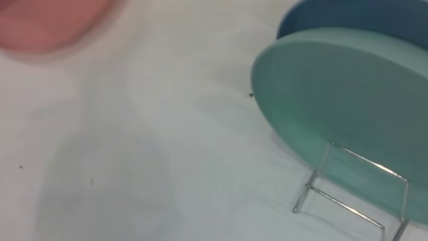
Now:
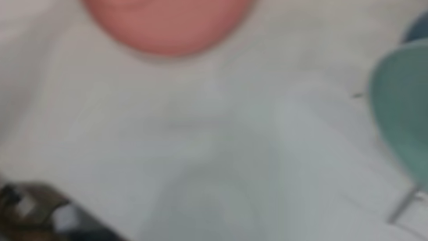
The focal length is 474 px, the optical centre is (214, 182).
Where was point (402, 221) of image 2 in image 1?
[304, 209]
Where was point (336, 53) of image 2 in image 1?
[223, 57]
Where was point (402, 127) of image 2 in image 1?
[287, 119]
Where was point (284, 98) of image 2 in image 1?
[180, 107]
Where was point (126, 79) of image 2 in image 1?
[17, 107]
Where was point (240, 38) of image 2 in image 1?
[129, 53]
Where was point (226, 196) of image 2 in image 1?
[135, 211]
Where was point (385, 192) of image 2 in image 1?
[286, 183]
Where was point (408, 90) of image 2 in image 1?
[282, 83]
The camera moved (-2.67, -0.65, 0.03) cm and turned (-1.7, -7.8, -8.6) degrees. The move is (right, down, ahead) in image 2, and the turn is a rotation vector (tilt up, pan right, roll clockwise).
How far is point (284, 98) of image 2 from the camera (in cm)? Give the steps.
Match in image 1: (180, 107)
Lens distortion: small
Without the rotation = (180, 107) rotated by (1.7, 7.8, 8.6) degrees = (257, 93)
Parallax in x = 257 - 284 = -27 px
Pixels from centre = 257 - 214 = 43 px
Depth = (focal length · move right - pixels from centre · move ahead) / parallax = (474 · (-2.67) - 43 · 0.03) / (-27) = (-1265.58 - 1.29) / (-27) = -1266.87 / (-27) = 46.9 cm
